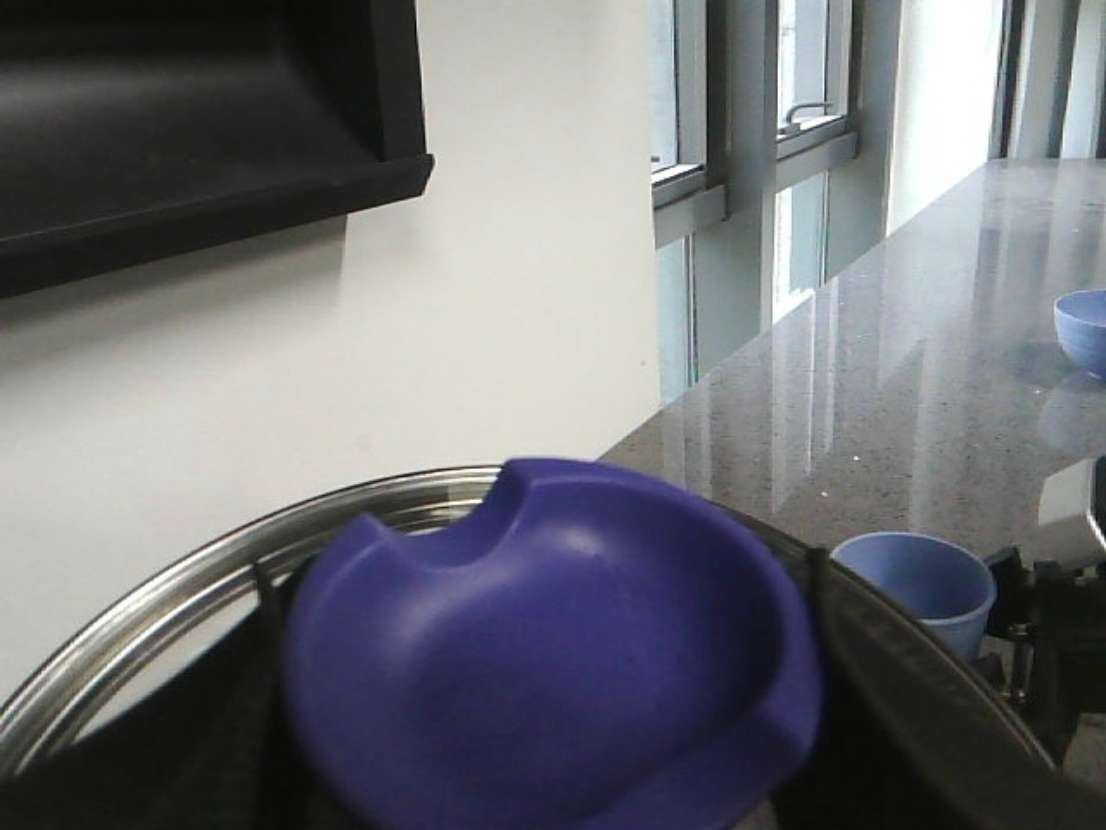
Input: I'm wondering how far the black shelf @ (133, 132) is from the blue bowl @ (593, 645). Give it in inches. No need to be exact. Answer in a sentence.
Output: Measured in 3D, the distance from the blue bowl @ (593, 645) to the black shelf @ (133, 132) is 15 inches.
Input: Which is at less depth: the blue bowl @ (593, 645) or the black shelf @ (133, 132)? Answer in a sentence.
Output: For the blue bowl @ (593, 645) versus the black shelf @ (133, 132), closer to the camera is the blue bowl.
